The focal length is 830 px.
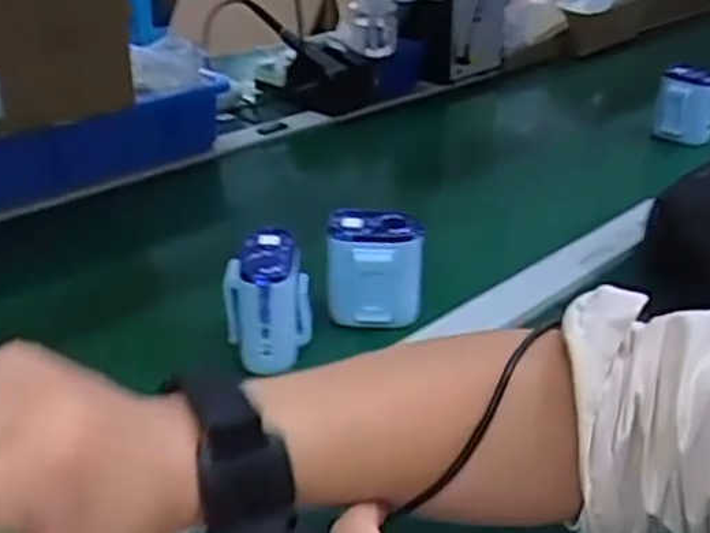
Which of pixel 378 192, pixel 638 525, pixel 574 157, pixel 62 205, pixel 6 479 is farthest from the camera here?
pixel 574 157

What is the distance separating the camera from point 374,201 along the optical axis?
42.26 inches

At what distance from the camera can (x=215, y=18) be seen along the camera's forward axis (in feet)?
3.763

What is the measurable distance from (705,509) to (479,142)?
87.7 cm

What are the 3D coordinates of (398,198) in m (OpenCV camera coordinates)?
(0.056, -0.088, 1.087)

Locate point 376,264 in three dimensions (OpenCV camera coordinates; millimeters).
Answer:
(15, -1, 595)

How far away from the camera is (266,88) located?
1.119 m

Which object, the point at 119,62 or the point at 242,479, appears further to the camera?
the point at 119,62

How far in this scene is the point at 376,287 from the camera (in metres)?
0.605

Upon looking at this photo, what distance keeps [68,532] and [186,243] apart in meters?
0.647

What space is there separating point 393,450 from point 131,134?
23.68 inches

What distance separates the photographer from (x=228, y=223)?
92.2 cm

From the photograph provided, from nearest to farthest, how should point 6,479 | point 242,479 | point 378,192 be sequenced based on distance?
point 6,479 → point 242,479 → point 378,192

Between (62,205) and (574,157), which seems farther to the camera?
(574,157)

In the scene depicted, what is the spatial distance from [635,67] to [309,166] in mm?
681

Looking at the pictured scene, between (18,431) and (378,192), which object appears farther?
(378,192)

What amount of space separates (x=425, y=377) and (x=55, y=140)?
1.794 ft

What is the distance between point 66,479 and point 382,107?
0.914m

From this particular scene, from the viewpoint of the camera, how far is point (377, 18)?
111.7cm

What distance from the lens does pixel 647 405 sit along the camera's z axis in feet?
1.154

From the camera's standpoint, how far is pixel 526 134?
1.251 m

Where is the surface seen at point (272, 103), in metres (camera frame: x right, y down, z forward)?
(-0.107, -0.212, 1.082)

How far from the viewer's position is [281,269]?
0.552m
